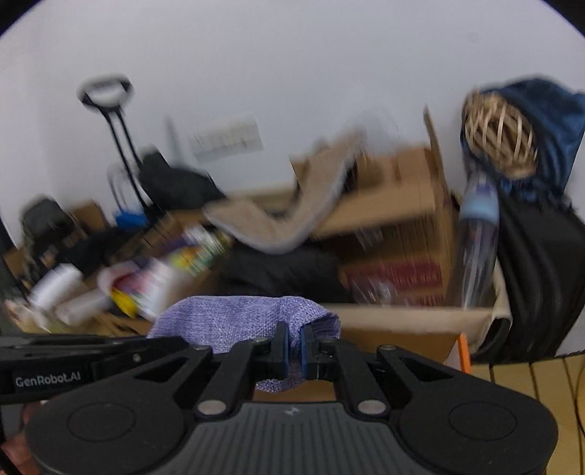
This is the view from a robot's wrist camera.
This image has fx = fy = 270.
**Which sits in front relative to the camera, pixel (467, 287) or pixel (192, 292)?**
Pixel (467, 287) is closest.

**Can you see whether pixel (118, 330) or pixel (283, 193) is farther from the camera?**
Pixel (283, 193) is further away.

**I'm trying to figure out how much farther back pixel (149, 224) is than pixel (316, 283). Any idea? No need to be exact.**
Pixel (149, 224) is 36 centimeters farther back.

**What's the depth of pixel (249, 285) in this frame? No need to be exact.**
It's roughly 36 centimeters from the lens.

